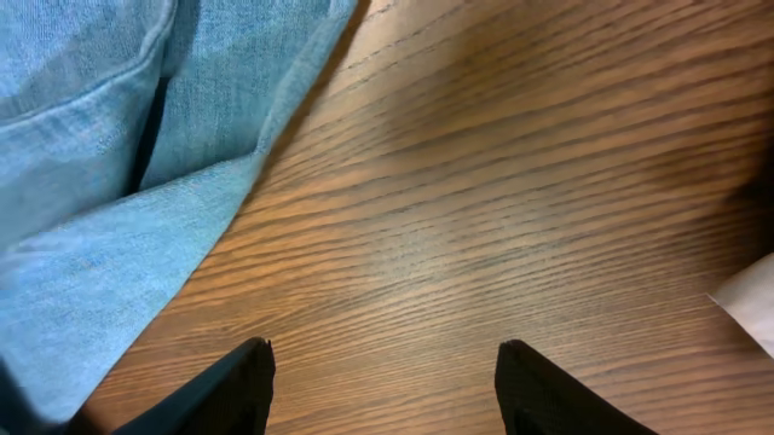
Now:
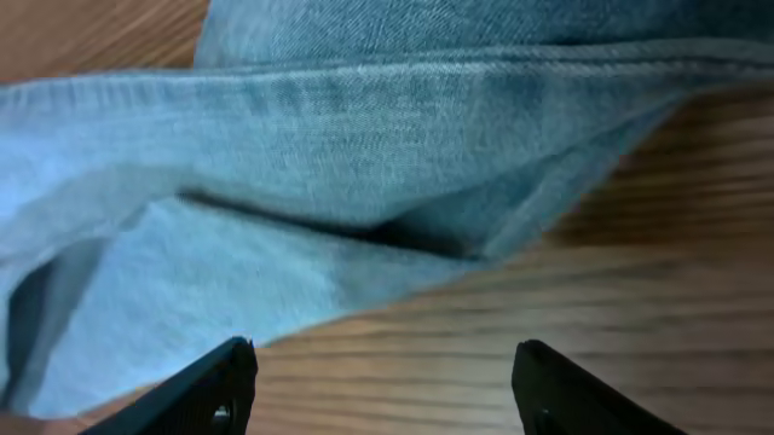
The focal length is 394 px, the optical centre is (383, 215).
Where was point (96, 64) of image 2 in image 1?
out of view
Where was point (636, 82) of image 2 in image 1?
out of view
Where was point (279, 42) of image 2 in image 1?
out of view
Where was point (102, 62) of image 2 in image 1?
out of view
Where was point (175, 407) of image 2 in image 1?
on the gripper
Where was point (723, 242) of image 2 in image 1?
out of view
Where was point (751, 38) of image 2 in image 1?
out of view
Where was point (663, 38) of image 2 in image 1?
out of view
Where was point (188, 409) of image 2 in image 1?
on the gripper
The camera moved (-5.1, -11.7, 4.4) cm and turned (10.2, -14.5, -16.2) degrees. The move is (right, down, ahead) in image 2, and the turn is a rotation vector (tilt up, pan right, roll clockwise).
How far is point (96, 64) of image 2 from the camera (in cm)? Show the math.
In image 1: out of view, so can't triangulate
Estimated depth ≈ 19.5 cm
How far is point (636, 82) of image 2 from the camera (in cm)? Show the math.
In image 1: out of view, so can't triangulate
Estimated depth ≈ 9.1 cm
